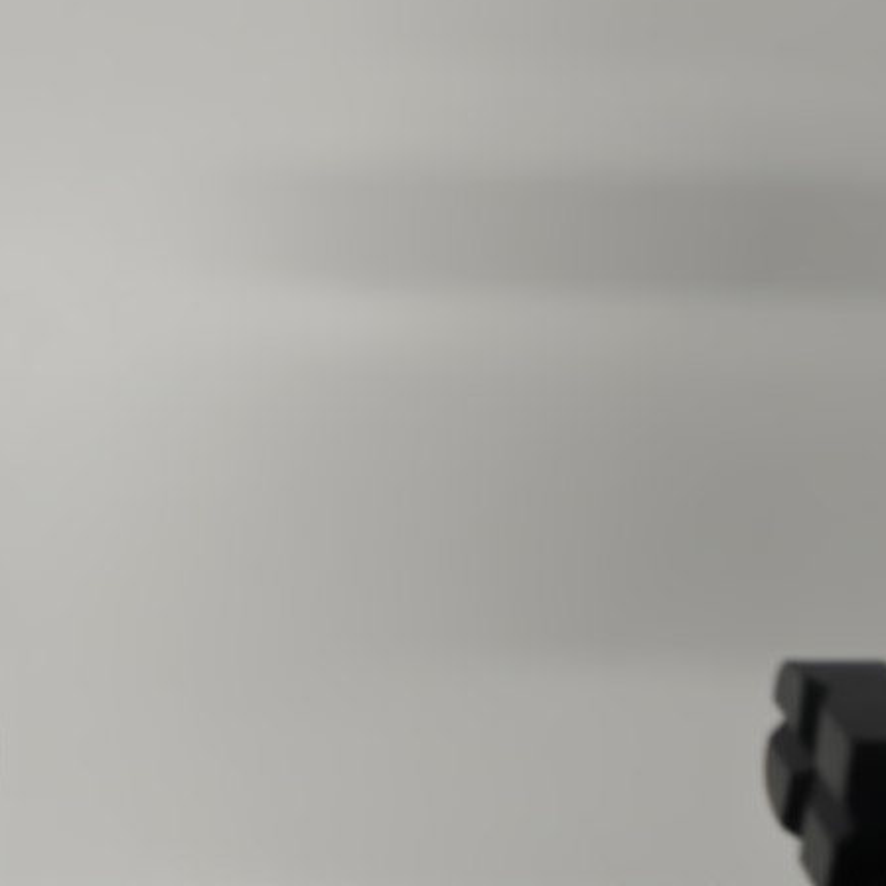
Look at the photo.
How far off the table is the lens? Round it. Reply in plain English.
The camera is 40 cm above the table.
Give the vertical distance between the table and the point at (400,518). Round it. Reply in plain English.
Relative to the table, the height of the point at (400,518) is 0 cm.
